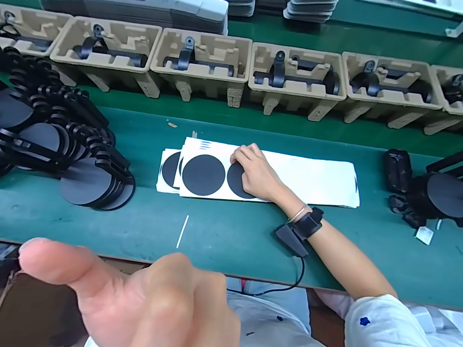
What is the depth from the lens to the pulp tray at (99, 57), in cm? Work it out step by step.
Edges: (52, 63), (160, 78)
True size across the view ≈ 28.1 cm
Apparent size = √((160 − 52)² + (78 − 63)²) = 109 px
Focal length ≈ 200 px
Depth = focal length × true size / apparent size = 200 × 28.1 / 109 = 51.6 cm
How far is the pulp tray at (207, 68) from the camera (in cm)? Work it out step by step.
Edges: (151, 61), (248, 74)
True size across the view ≈ 25.5 cm
Apparent size = √((248 − 151)² + (74 − 61)²) = 98 px
Depth = focal length × true size / apparent size = 200 × 25.5 / 98 = 52.0 cm
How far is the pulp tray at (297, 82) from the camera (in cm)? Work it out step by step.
Edges: (247, 83), (344, 83)
True size across the view ≈ 25.2 cm
Apparent size = 344 − 247 = 97 px
Depth = focal length × true size / apparent size = 200 × 25.2 / 97 = 52.0 cm
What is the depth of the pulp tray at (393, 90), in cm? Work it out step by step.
Edges: (346, 87), (443, 99)
True size across the view ≈ 25.5 cm
Apparent size = √((443 − 346)² + (99 − 87)²) = 98 px
Depth = focal length × true size / apparent size = 200 × 25.5 / 98 = 52.0 cm
